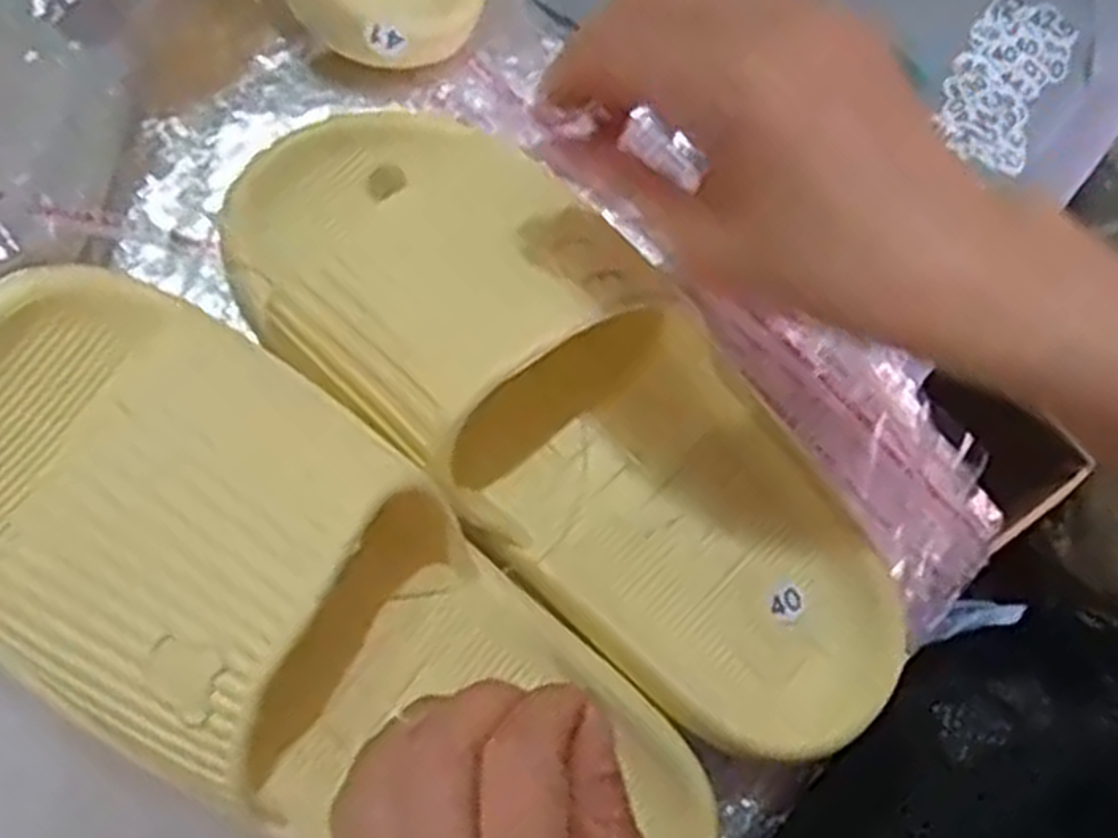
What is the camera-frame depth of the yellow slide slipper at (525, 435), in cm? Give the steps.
Edge pixels: (274, 140), (882, 708)
Real size parallel to the image plane ≈ 25.5 cm
Apparent size = √((882 − 274)² + (708 − 140)²) = 832 px
Focal length ≈ 1130 px
Distance from the camera = focal length × real size / apparent size = 1130 × 25.5 / 832 = 34.6 cm
